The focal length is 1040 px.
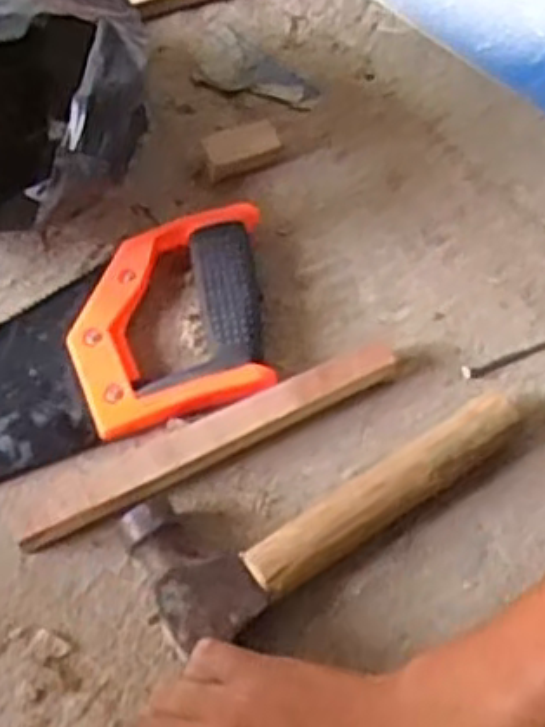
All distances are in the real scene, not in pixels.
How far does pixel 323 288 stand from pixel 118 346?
0.426ft

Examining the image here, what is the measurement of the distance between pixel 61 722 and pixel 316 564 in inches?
5.47

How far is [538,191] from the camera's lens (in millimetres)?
681

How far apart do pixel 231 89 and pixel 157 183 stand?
9.3 cm

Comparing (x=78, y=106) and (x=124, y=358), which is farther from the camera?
(x=124, y=358)

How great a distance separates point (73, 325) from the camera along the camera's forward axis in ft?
1.96

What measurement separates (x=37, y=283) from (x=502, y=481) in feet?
0.96

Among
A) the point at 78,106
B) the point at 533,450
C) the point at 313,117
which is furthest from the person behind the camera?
the point at 313,117

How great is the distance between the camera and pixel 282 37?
0.73 meters

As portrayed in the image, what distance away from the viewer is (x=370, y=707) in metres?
0.44

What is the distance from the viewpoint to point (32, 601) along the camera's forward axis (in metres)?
0.54

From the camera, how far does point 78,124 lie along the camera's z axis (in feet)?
1.70

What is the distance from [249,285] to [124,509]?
15.2cm

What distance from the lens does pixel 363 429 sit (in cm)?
59.1

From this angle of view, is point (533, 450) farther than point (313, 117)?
No

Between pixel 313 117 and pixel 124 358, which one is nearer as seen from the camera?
pixel 124 358

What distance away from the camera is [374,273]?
642 millimetres

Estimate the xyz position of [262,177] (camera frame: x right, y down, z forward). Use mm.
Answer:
(-6, -120, 663)

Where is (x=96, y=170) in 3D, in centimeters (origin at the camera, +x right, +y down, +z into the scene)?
(-8.9, -9.8, 52.2)

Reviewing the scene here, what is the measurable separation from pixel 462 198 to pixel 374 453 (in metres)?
0.19

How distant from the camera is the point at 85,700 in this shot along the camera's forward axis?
0.52 metres

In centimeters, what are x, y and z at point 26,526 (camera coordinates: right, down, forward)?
(-12.3, 8.0, 54.2)

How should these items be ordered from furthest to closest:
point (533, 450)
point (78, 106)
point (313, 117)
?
point (313, 117), point (533, 450), point (78, 106)
